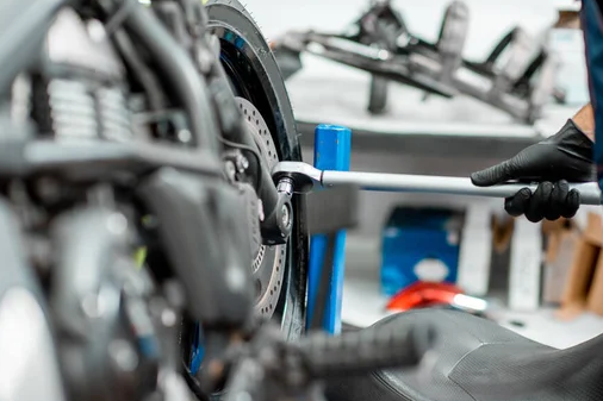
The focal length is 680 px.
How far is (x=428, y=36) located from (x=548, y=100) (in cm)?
51

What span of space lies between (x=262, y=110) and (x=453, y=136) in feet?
2.76

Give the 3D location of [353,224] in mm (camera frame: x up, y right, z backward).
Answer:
(-43, 95, -1249)

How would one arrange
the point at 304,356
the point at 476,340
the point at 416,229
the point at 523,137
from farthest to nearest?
the point at 416,229, the point at 523,137, the point at 476,340, the point at 304,356

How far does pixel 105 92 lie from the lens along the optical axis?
1.56ft

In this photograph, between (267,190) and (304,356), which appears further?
(267,190)

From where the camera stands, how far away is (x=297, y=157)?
3.65 feet

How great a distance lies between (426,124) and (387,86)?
0.89ft

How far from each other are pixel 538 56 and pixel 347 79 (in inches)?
26.8

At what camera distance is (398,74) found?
1911 mm

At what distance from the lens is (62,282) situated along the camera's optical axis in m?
0.38

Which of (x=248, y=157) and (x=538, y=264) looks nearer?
(x=248, y=157)

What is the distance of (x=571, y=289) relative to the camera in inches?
76.7

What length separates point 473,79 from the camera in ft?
7.59

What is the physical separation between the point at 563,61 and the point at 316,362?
188 cm

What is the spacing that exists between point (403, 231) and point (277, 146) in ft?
3.35

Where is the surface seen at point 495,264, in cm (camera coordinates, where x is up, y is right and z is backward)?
(-21, 63, -221)

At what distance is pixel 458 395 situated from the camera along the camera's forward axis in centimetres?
86

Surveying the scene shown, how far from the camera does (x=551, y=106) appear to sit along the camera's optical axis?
2131 mm

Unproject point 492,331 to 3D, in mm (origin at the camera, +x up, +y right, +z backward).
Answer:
(-199, 291, -1045)

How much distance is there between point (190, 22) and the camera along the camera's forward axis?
0.57m

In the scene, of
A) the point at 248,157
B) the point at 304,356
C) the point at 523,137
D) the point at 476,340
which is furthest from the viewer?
the point at 523,137
